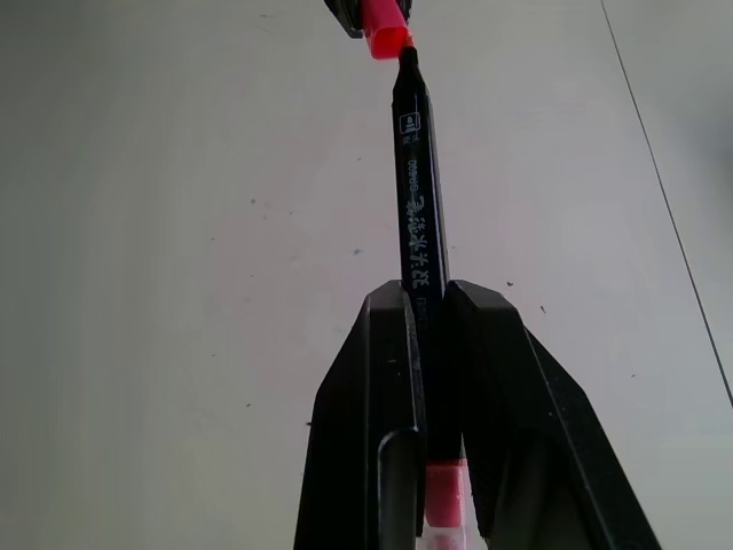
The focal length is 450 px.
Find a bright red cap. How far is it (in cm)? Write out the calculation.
Location: (385, 28)
Opposite edges: (364, 34), (404, 20)
Size in pixels = sqrt((404 - 364)**2 + (34 - 20)**2) = 42 px
Actual size ~ 1.1 cm
Distance from the camera = focal length * actual size / size in pixels = 450 * 1.1 / 42 = 11.8 cm
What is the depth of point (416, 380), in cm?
6.5
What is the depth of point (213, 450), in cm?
17.0
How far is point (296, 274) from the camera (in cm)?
20.8
